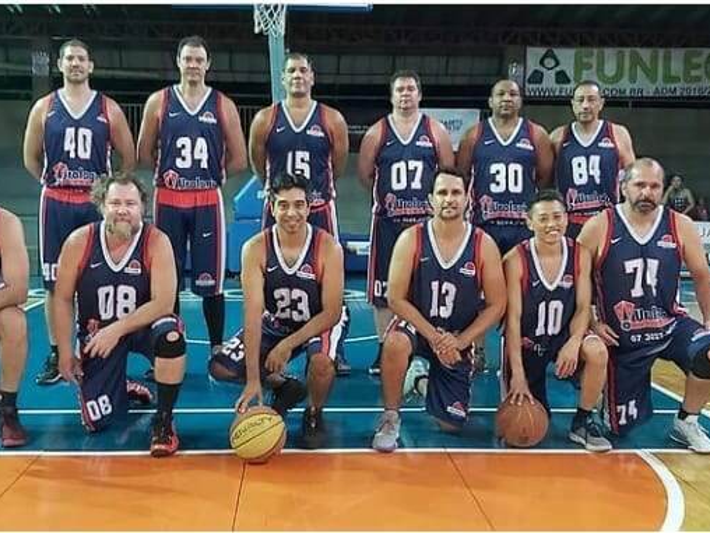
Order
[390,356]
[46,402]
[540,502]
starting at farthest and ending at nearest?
1. [46,402]
2. [390,356]
3. [540,502]

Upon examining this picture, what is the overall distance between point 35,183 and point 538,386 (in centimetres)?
1597

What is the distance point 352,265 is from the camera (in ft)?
38.3

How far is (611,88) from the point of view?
15285 mm

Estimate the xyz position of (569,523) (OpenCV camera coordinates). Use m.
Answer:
(0.74, 0.88, 2.75)

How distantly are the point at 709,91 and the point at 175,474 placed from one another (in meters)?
15.0

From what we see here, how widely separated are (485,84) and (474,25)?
195 centimetres

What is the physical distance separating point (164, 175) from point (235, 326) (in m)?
2.69

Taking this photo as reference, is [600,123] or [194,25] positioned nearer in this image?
[600,123]

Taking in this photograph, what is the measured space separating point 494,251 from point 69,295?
1.99 metres

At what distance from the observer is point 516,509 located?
9.41 ft

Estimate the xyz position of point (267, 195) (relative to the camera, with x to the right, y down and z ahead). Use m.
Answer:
(-0.47, -0.38, 4.30)

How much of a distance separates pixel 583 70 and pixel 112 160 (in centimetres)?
1219

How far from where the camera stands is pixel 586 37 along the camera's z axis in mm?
16014

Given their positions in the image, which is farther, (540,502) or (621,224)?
(621,224)

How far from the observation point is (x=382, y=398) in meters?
4.12

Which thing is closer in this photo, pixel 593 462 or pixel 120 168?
pixel 593 462

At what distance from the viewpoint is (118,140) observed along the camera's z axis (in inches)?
182

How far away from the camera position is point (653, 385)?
5045 millimetres

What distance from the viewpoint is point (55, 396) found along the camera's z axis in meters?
4.44

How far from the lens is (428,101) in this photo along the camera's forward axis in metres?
18.3

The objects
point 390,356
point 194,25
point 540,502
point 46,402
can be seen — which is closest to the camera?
point 540,502

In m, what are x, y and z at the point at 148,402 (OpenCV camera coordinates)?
(-1.12, 0.74, 4.31)
